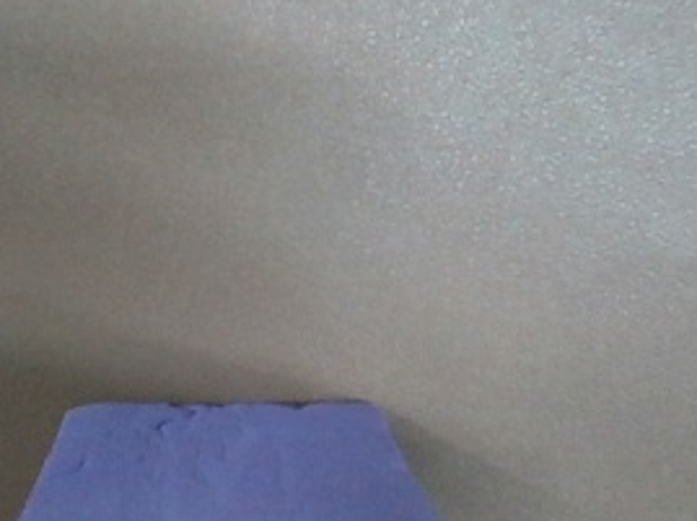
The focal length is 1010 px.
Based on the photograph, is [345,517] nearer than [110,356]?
Yes

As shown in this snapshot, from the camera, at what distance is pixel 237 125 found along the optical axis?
0.179 m

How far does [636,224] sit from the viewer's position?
0.192 m

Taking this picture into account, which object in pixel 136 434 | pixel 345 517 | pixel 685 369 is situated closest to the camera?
pixel 345 517

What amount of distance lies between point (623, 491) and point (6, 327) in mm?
122

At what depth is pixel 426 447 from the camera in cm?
19.6

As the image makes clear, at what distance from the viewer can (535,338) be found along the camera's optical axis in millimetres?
194

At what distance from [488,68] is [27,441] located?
0.110 meters

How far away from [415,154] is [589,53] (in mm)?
37

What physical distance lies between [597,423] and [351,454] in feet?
0.190

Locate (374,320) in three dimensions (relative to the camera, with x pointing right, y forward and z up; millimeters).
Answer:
(4, 189, -11)

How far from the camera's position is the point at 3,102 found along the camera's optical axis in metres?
0.173

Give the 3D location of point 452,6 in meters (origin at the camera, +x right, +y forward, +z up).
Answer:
(0.018, 0.180, 0.046)

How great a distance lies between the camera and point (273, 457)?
0.535ft

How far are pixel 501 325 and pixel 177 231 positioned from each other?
2.49 inches

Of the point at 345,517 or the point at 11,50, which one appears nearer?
the point at 345,517

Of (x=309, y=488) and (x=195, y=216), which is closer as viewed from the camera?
(x=309, y=488)

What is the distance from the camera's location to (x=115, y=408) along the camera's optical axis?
18.3cm

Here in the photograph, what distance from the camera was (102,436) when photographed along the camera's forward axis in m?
0.170

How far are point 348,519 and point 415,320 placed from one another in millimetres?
56

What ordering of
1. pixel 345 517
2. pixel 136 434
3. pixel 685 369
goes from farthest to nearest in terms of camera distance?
pixel 685 369, pixel 136 434, pixel 345 517

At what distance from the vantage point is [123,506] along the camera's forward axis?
0.475 feet

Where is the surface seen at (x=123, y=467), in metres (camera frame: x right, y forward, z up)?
(-0.036, 0.158, -0.033)
